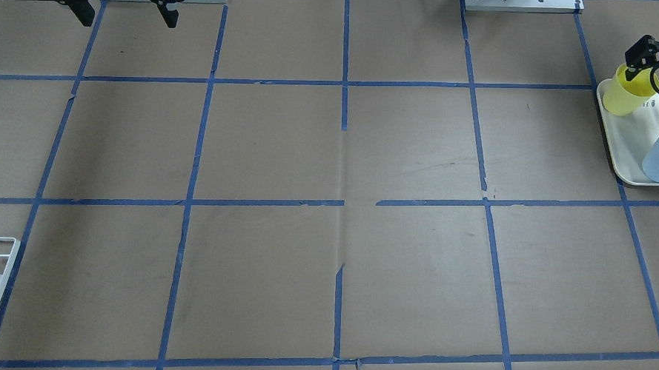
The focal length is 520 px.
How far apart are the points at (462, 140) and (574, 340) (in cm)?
36.3
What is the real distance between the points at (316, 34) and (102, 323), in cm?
61.0
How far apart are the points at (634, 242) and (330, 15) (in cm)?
69.3
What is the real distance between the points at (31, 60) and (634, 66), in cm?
108.1
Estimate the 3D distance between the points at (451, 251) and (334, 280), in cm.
18.9
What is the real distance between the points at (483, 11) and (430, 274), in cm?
56.5
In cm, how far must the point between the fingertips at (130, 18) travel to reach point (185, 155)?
36.2
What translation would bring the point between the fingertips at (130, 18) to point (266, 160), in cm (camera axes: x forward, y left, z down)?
32.2, -7.5, 17.8
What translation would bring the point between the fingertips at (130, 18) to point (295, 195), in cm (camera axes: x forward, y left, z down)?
29.4, -12.9, 23.4
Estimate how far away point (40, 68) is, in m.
0.951
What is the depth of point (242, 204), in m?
0.843
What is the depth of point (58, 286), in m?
0.767
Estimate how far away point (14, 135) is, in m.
0.887
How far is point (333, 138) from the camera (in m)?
0.909
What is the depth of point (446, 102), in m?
0.959
